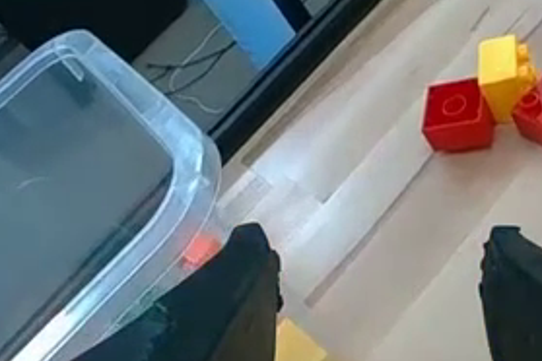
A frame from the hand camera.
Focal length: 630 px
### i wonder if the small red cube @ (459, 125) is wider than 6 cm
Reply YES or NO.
NO.

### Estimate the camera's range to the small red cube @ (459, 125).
12.5 in.

